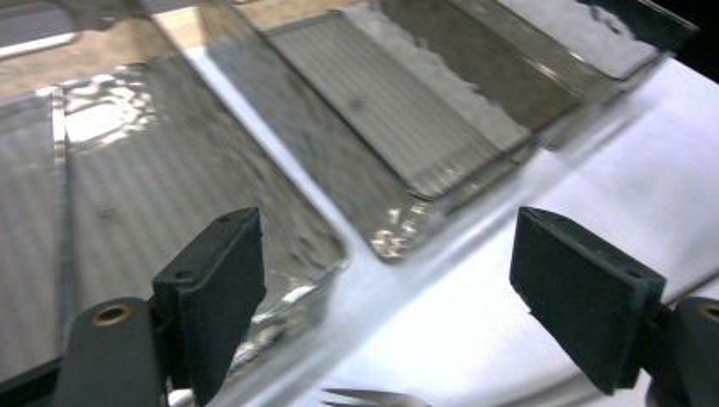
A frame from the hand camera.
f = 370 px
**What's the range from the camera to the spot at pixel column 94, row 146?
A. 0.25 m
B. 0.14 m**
A

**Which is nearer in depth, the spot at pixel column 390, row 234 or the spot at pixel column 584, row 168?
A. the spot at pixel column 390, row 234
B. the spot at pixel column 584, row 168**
A

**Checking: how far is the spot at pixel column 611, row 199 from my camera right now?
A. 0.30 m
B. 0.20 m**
A

